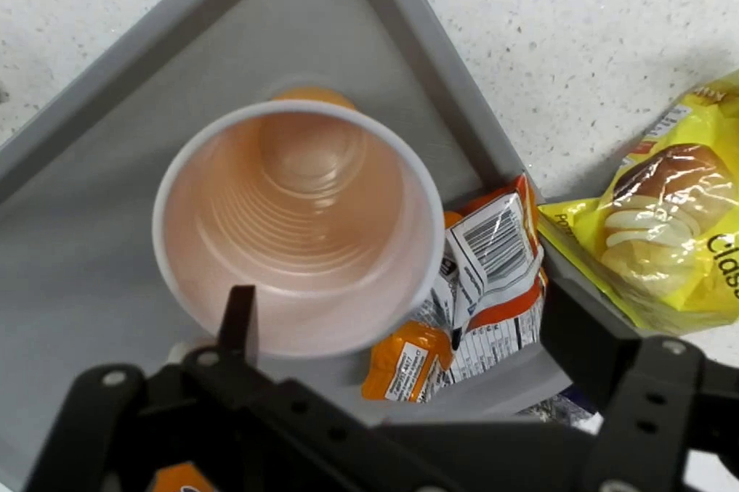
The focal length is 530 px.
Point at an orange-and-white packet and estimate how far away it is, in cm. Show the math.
Location: (474, 323)
Opposite edges: (424, 401), (534, 197)
Span in the image = √((534 - 424)² + (401 - 197)²) = 232 px
True span ≈ 12.2 cm
Distance from the camera = focal length × true span / span in the image = 530 × 12.2 / 232 = 27.9 cm
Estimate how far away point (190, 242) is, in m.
0.193
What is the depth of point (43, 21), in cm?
26.0
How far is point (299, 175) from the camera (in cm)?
27.0
